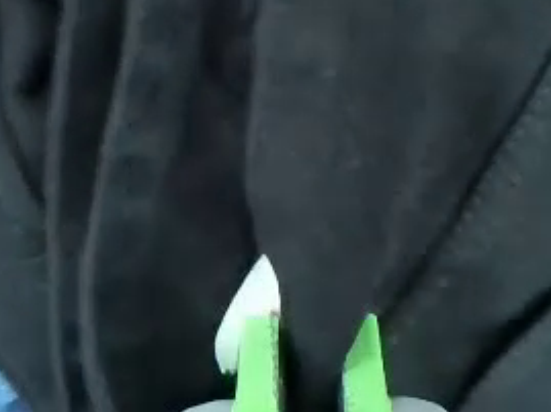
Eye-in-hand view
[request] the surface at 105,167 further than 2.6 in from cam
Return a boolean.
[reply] True
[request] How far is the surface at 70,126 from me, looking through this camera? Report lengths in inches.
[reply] About 5.1 in
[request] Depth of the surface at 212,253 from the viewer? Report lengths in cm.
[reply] About 12.8 cm
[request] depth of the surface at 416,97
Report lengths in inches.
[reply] About 4.9 in
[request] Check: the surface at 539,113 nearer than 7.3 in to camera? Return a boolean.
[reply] True
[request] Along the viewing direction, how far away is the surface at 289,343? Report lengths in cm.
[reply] About 13.1 cm
